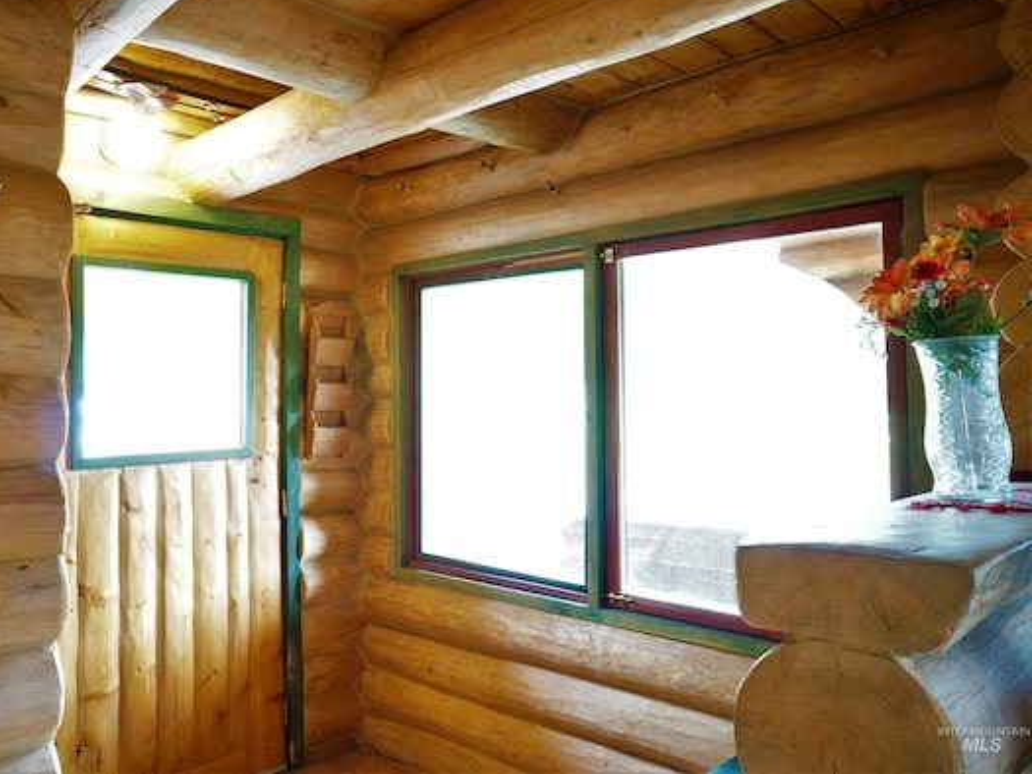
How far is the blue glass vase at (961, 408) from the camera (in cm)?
174.8
